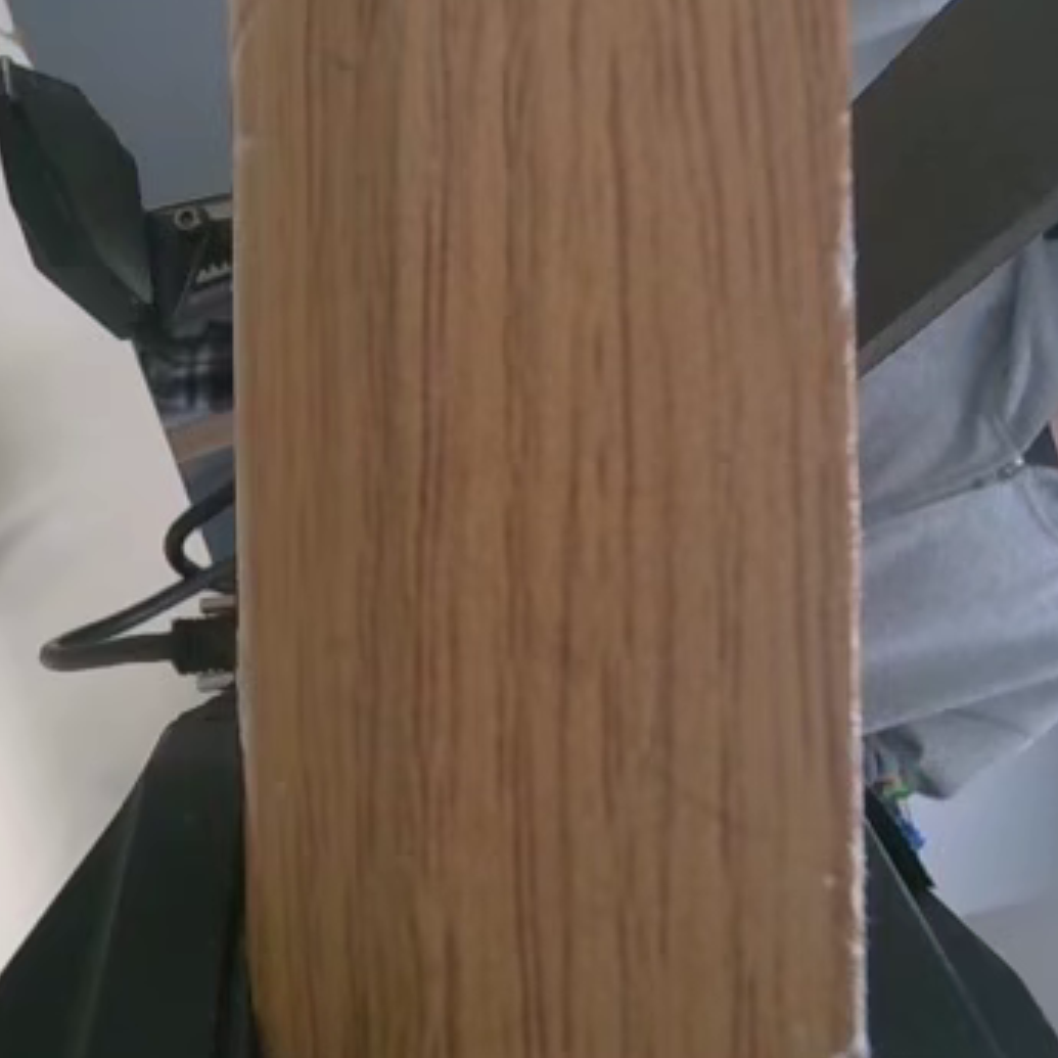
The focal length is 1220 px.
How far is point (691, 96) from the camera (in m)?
0.061
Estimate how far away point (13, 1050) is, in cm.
6.3
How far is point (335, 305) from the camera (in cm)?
6.2
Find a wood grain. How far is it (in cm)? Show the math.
Location: (538, 611)
Endpoints: (239, 614), (853, 606)
Size in pixels = sqrt((853 - 239)^2 + (614 - 606)^2) = 614 px
Real size: about 3.1 cm
Distance from the camera = focal length * real size / size in pixels = 1220 * 3.1 / 614 = 6.2 cm
